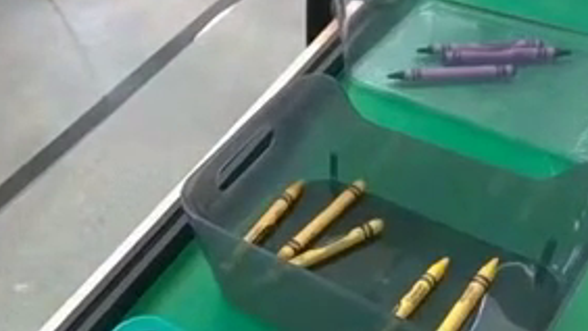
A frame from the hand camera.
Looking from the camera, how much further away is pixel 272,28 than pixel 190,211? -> 1.816 m
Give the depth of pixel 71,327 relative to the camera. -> 0.387 m
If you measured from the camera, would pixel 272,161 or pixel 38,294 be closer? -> Pixel 272,161
